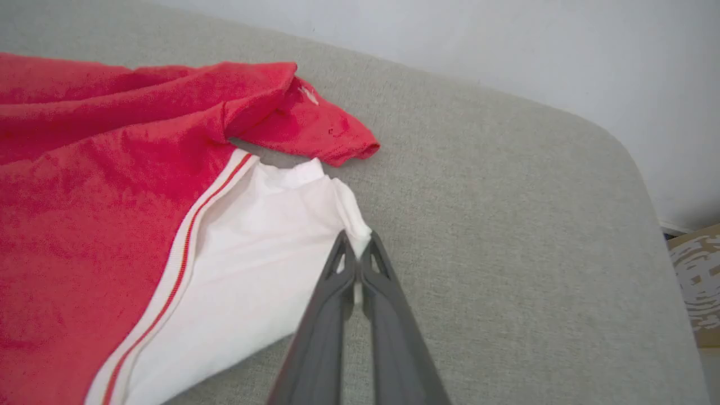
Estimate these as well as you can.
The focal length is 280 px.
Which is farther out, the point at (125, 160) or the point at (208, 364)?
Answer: The point at (125, 160).
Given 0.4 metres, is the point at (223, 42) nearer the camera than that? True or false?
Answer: True.
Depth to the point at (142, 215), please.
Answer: Approximately 0.167 metres.
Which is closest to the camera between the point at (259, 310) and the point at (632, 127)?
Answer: The point at (259, 310).
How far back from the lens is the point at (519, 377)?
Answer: Approximately 0.175 metres.
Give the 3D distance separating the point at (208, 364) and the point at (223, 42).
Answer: Approximately 0.303 metres.
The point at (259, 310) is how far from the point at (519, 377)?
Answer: Approximately 0.169 metres.
